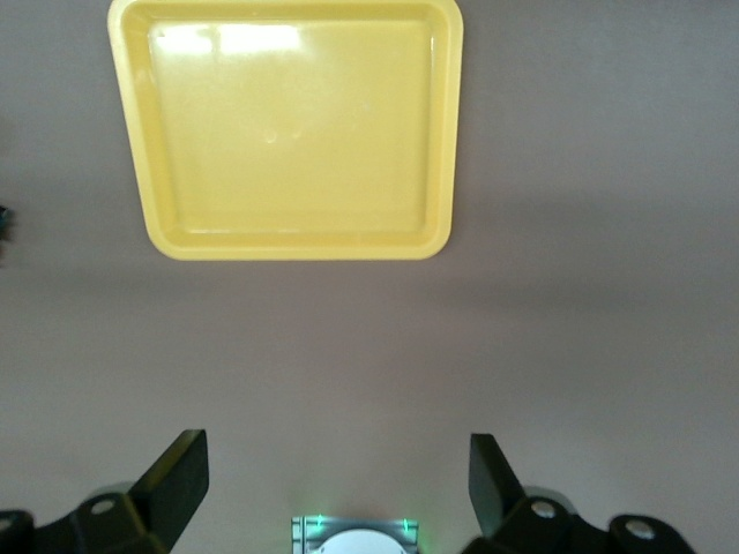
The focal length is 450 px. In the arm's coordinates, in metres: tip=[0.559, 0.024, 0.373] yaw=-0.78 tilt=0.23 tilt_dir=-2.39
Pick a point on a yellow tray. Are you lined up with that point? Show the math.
Yellow tray: at (289, 248)
Going straight down, the gripper lands at: (361, 220)
Error right in the image ≈ -0.082 m
Error up in the image ≈ -0.026 m
Image right, in the arm's axes = (cos(yaw), sin(yaw)) = (cos(-0.78), sin(-0.78)) = (0.711, -0.703)
Image up, in the arm's axes = (-sin(yaw), cos(yaw)) = (0.703, 0.711)
Move = error right × image right + error up × image up = -0.082 × (0.711, -0.703) + (-0.026) × (0.703, 0.711) = (-0.077, 0.039) m
New position = tip + move = (0.559, 0.024) + (-0.077, 0.039) = (0.482, 0.063) m
Length of the move = √((-0.077)² + 0.039²) = 0.086 m
Lined up (within 0.02 m)? 0.086 ≥ 0.02, so no
